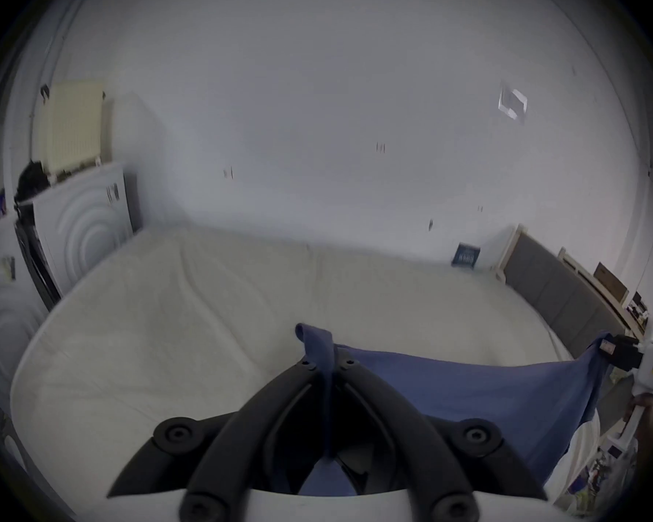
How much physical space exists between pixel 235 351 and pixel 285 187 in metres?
0.69

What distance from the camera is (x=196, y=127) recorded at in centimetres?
70.0

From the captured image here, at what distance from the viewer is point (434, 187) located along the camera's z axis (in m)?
0.85

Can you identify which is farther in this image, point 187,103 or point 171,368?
point 187,103

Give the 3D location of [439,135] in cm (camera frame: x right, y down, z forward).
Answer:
(49.9, -55.3, 72.3)

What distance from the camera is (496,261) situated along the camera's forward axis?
1.04 meters

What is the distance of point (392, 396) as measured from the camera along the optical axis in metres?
0.07

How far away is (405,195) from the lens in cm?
87.5

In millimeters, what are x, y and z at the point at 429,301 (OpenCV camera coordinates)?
(374, 147, 697)

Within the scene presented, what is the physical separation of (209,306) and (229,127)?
739 millimetres

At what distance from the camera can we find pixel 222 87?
615mm

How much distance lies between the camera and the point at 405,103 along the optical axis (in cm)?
66.3

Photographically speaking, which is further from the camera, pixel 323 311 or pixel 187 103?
pixel 187 103

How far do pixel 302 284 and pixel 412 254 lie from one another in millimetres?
641

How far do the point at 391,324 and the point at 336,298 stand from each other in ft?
0.61

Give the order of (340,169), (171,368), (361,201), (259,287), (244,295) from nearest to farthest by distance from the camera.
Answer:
(171,368) → (244,295) → (259,287) → (340,169) → (361,201)

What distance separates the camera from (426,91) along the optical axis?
0.62 meters

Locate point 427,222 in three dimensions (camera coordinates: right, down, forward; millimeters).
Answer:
(492, -190, 934)

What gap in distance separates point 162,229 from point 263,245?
0.53 m

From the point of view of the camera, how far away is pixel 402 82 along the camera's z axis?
24.17 inches

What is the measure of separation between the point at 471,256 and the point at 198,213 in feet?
4.94

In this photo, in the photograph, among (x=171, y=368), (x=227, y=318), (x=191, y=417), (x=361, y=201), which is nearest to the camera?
(x=191, y=417)

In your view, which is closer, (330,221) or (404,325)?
(404,325)
